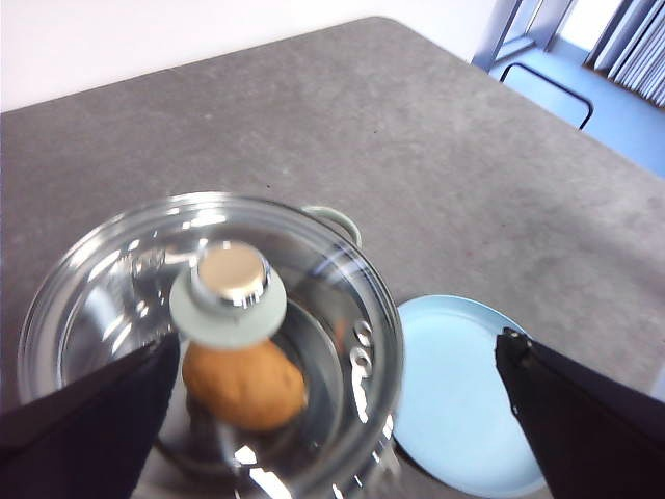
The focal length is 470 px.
For the lid at pixel (207, 333) and the smooth orange-brown potato at pixel (244, 385), which is farther from the camera?
Answer: The smooth orange-brown potato.
Which is the closer of the two, pixel (190, 152) or pixel (83, 473)?
Answer: Should be pixel (83, 473).
Please report the distance between the lens and pixel (447, 101). I need it in millimetres.
Answer: Its depth is about 877 mm.
Measure pixel (83, 473) to the lid at pixel (207, 333), straight line. I need it in millimetres.
Answer: Somewhere around 194 mm.
What's the distance from my viewpoint to pixel (645, 173) in millimetres?
Answer: That's 842 mm.
For this image, is pixel (575, 154) less than 1000 mm away from the camera? Yes or no?
Answer: yes
